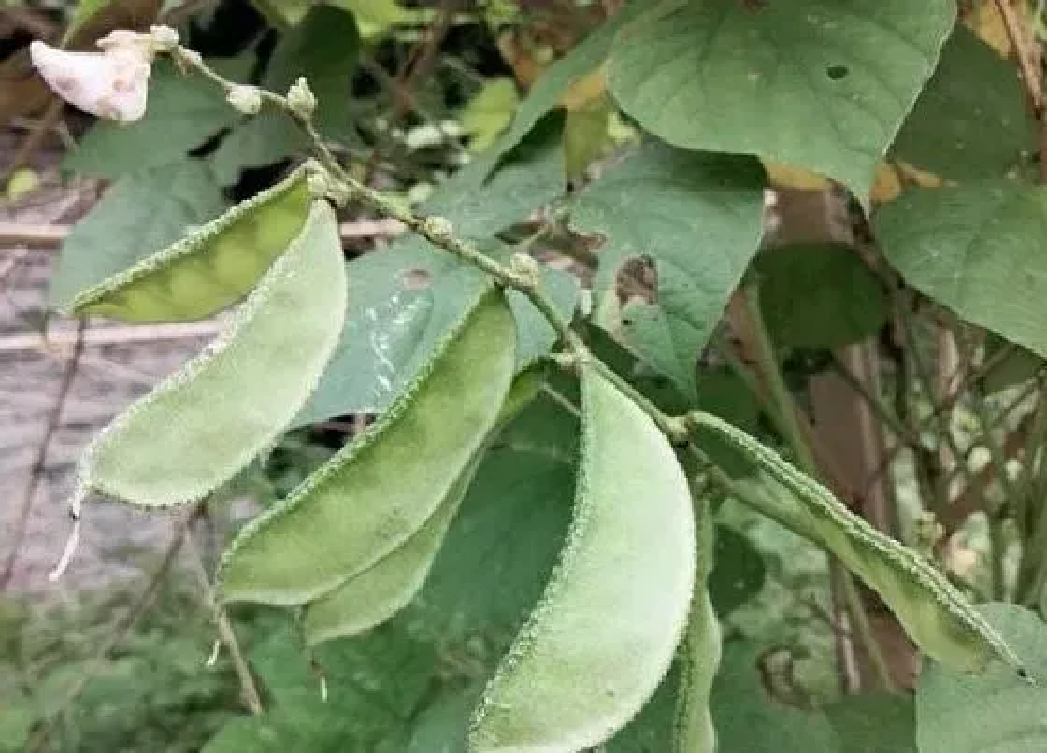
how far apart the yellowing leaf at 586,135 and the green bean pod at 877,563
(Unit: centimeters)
28.2 centimeters.
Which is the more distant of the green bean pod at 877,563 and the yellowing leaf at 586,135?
The yellowing leaf.
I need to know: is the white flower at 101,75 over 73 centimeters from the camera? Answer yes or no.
No.
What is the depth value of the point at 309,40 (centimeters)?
61.5 centimeters.
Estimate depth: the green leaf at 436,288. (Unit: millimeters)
472 millimeters.
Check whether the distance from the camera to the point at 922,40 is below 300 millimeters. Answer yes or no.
No.
